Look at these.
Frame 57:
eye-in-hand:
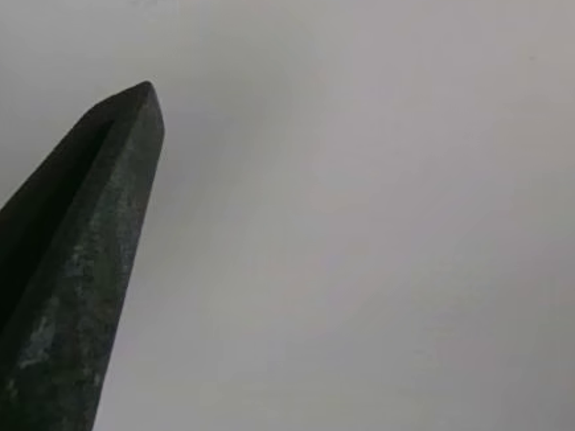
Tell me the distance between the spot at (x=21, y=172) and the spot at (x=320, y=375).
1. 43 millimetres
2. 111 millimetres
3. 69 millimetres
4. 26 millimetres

2

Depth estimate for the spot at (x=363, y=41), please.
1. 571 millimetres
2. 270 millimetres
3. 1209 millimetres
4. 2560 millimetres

2

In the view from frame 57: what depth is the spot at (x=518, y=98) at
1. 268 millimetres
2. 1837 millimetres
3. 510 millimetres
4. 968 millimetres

1

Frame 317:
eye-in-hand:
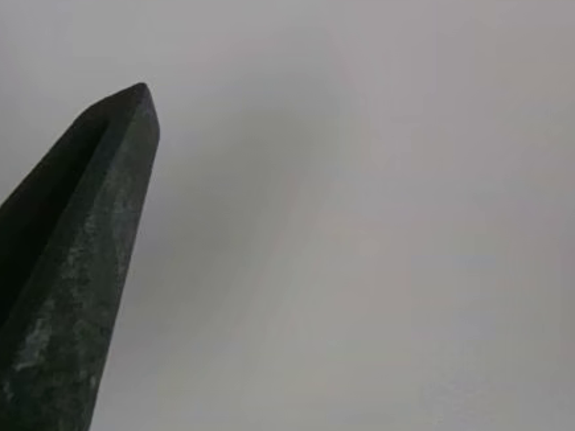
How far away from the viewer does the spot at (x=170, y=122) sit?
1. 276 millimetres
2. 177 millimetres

1

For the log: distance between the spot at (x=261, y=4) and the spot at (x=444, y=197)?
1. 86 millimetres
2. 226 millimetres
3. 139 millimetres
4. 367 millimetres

1

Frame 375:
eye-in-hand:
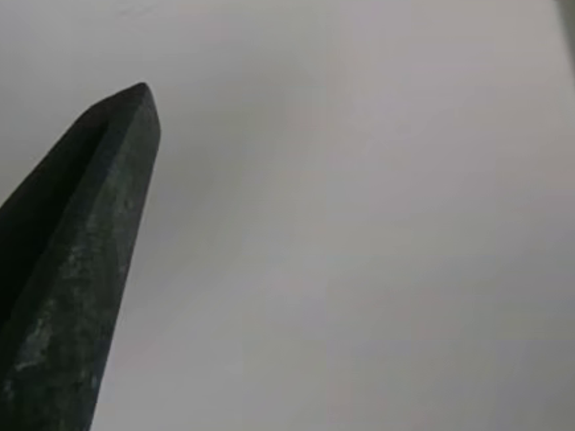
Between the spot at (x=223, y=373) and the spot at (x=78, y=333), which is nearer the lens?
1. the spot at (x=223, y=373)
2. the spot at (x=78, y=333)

2

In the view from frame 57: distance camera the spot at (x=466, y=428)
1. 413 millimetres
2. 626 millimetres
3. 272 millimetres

3

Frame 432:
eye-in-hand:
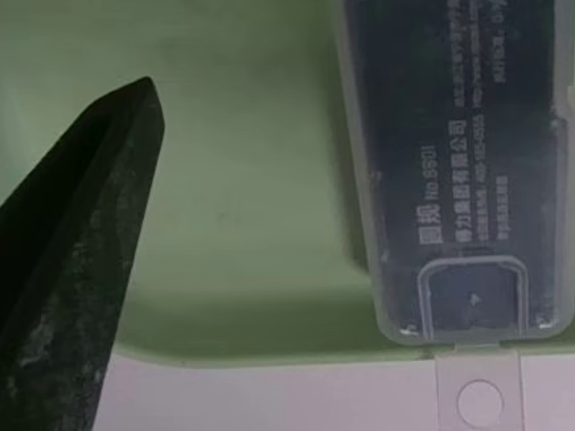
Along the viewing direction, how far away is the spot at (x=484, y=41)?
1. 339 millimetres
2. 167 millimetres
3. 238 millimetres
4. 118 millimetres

4

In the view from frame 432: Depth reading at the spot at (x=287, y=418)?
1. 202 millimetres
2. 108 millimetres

1

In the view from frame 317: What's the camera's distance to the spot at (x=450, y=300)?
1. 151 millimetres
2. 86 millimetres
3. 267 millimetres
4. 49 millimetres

3

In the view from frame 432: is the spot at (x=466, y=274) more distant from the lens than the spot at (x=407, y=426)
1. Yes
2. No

2

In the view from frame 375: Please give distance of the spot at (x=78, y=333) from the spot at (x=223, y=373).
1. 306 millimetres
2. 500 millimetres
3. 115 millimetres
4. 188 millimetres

4

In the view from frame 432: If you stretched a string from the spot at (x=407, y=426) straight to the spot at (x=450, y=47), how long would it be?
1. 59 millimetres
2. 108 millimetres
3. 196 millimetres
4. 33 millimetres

2

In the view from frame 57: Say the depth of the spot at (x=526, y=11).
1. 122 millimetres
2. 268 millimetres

2

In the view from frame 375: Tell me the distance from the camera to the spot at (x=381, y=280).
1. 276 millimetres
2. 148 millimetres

1

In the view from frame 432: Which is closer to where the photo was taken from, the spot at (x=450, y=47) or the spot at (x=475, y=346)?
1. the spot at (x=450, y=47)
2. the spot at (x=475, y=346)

1

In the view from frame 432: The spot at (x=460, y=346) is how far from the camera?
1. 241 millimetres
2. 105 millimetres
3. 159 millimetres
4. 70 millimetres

3

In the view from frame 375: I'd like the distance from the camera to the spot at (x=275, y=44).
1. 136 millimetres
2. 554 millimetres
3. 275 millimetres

3

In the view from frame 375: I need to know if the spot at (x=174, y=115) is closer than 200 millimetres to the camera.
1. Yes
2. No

2

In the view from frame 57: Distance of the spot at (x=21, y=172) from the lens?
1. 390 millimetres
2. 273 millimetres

2

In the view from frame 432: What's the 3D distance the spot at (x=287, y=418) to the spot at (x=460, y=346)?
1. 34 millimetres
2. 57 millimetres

2

